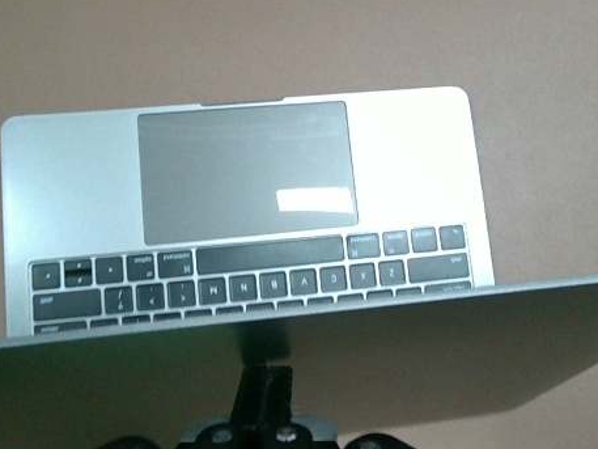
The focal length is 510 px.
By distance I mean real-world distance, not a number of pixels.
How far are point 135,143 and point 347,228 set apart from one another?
0.475 feet

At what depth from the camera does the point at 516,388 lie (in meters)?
0.272

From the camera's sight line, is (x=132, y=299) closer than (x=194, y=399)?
No

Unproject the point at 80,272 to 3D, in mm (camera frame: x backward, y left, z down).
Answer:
(-308, 133, 29)

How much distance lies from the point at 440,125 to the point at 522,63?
3.10 inches

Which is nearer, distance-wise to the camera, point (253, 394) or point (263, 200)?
point (253, 394)

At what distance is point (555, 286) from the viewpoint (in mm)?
141

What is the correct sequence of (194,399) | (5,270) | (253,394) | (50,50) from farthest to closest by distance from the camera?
(50,50) → (5,270) → (194,399) → (253,394)

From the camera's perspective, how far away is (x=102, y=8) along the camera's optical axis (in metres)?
0.333

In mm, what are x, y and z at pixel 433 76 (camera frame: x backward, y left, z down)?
(-344, -93, -102)

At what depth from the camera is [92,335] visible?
0.133 m

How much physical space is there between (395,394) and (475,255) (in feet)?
0.402

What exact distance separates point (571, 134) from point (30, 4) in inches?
14.84

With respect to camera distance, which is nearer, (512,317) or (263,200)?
(512,317)

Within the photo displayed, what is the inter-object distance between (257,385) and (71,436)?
0.132 m

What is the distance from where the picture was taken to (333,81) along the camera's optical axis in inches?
13.34

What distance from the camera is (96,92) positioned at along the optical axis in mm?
327

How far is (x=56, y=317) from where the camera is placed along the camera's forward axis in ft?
1.000

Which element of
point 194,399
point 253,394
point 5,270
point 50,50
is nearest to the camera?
point 253,394

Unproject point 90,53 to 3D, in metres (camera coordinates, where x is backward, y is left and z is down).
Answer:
(-0.329, 0.137, -0.113)

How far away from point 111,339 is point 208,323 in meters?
0.026

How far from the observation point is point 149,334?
0.136m

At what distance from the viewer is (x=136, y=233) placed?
1.028 feet
